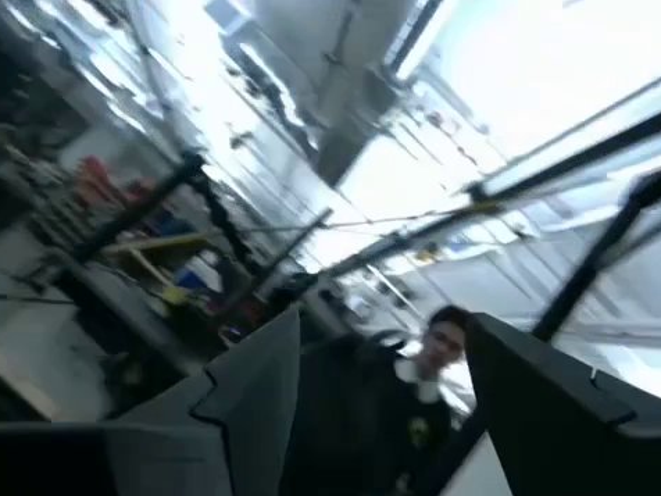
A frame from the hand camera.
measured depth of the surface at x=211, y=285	1.4 metres
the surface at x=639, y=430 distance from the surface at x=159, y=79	5.4 metres
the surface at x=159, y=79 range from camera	4.8 metres
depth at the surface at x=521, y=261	3.5 metres
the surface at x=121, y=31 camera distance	4.5 metres
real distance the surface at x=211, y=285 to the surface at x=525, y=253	2.8 metres
